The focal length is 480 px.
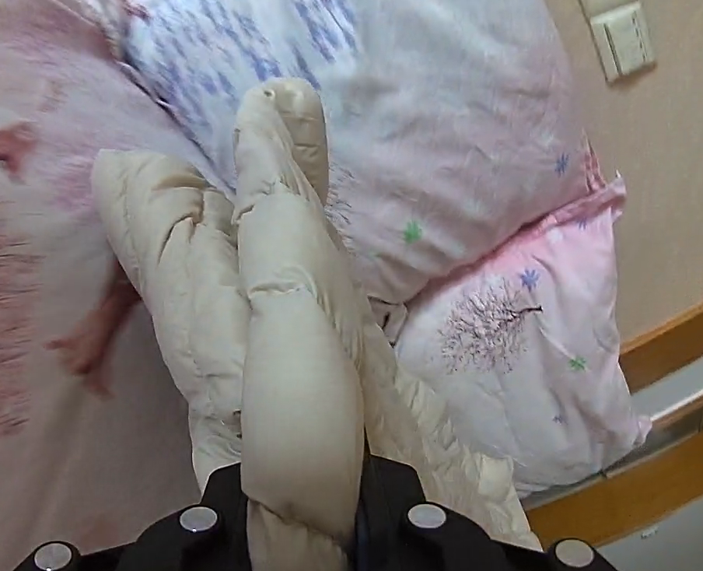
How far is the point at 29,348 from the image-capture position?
0.15m

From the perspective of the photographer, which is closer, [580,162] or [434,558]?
[434,558]

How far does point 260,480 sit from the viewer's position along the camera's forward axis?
0.08 m

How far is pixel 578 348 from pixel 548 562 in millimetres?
538

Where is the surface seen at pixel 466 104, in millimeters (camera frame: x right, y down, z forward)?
(108, -167, 415)

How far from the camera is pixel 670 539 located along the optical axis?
1.52m

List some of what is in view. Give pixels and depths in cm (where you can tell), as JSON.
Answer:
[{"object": "light switch", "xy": [618, 18], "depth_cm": 44.4}, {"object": "cream quilted puffer jacket", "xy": [295, 313]}]

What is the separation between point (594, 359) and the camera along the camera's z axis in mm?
547

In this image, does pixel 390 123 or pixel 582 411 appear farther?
pixel 582 411

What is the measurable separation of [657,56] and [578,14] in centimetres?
12.9

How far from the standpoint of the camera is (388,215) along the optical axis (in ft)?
1.44

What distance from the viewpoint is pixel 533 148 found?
1.515 ft

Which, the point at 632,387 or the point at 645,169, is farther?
the point at 632,387

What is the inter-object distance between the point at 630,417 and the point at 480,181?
0.45 m

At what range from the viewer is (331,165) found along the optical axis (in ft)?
1.31

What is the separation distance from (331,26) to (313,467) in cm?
36.9

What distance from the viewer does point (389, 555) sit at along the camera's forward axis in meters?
0.07

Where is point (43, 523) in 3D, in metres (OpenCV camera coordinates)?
(-0.105, 0.081, 0.125)
